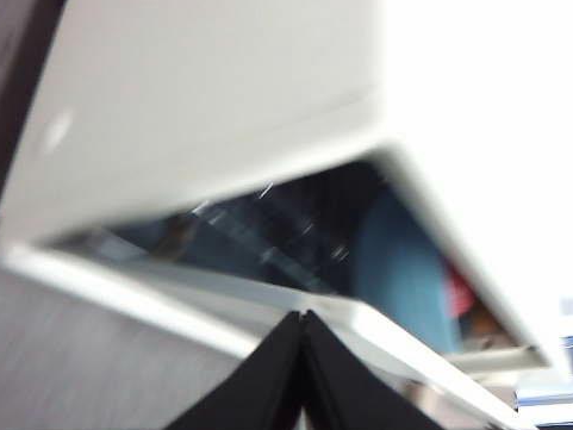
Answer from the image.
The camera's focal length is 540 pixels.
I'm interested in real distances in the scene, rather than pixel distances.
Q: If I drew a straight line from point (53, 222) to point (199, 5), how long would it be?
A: The straight-line distance between point (53, 222) and point (199, 5) is 9.5 cm.
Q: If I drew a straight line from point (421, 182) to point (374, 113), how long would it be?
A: The straight-line distance between point (421, 182) and point (374, 113) is 3.5 cm.
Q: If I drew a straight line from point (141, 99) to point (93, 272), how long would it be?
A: The straight-line distance between point (141, 99) and point (93, 272) is 10.1 cm.
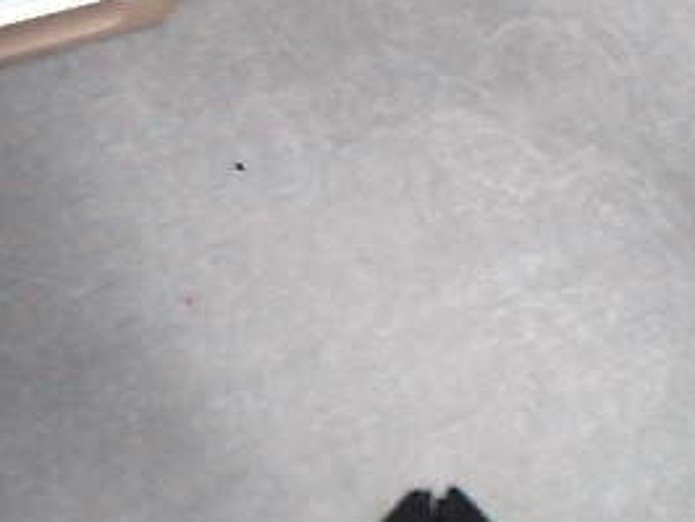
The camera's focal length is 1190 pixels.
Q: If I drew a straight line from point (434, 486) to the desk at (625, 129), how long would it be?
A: The straight-line distance between point (434, 486) and the desk at (625, 129) is 15.3 cm.
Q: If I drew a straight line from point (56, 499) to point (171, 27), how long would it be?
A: The straight-line distance between point (56, 499) and point (171, 27) is 16.0 cm.
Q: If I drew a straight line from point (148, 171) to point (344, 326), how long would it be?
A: The straight-line distance between point (148, 171) and point (344, 326) is 7.8 cm.
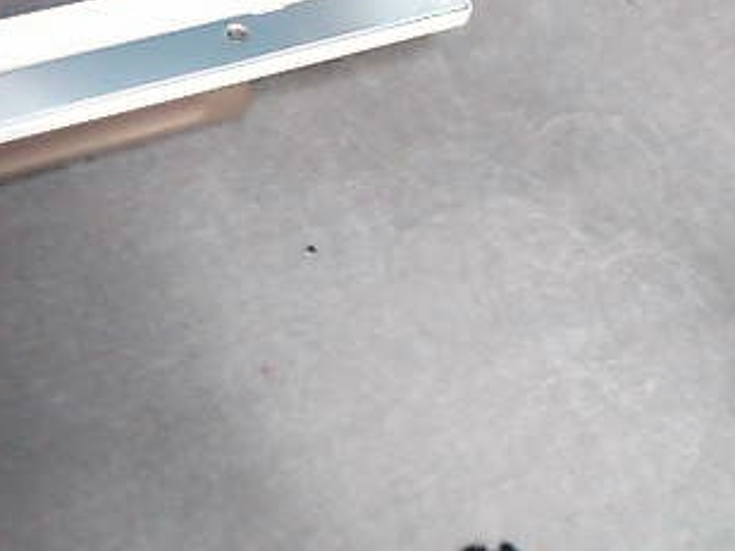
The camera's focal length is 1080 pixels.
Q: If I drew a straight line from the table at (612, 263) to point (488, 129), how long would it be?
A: The straight-line distance between the table at (612, 263) and point (488, 129) is 7.1 cm.
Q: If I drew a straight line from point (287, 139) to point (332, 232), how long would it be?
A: The straight-line distance between point (287, 139) and point (332, 232) is 4.0 cm.
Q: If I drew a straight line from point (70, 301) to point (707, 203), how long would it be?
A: The straight-line distance between point (70, 301) and point (707, 203) is 24.4 cm.
